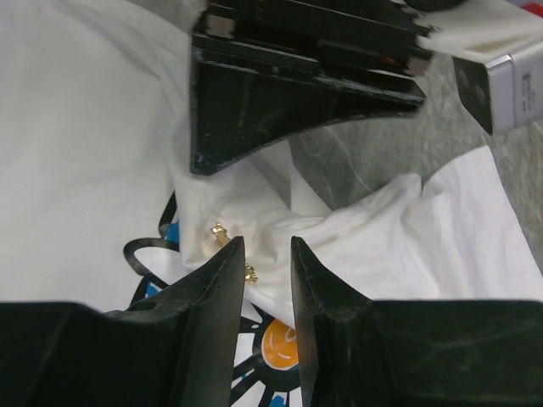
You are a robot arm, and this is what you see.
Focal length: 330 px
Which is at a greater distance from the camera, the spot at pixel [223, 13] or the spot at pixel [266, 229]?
spot at pixel [266, 229]
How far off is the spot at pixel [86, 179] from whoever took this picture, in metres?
0.208
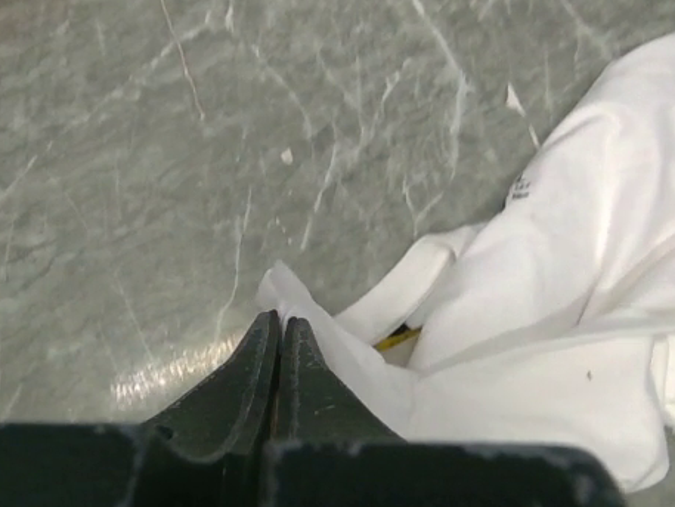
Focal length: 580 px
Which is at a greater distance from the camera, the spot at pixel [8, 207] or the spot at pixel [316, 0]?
spot at pixel [316, 0]
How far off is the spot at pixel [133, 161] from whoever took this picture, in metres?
0.399
